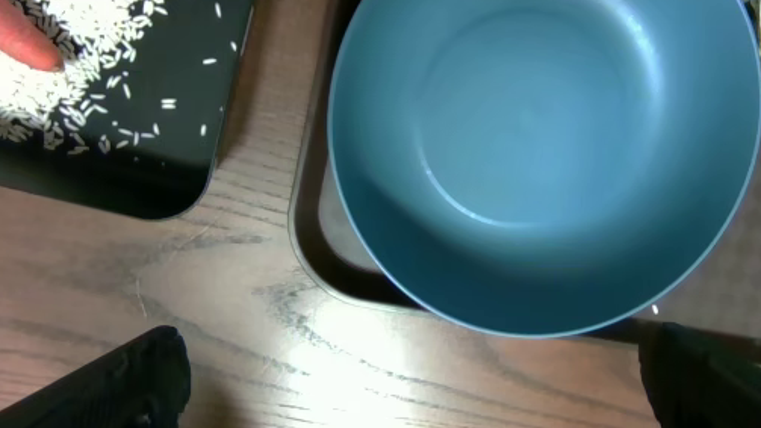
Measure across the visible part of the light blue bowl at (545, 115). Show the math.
True size ≈ 20.0 cm
Opposite edges: (330, 120), (760, 120)
Apparent size = 760 - 330 = 430 px
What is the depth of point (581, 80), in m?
0.268
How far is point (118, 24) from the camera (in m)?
0.236
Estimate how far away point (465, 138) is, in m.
0.267
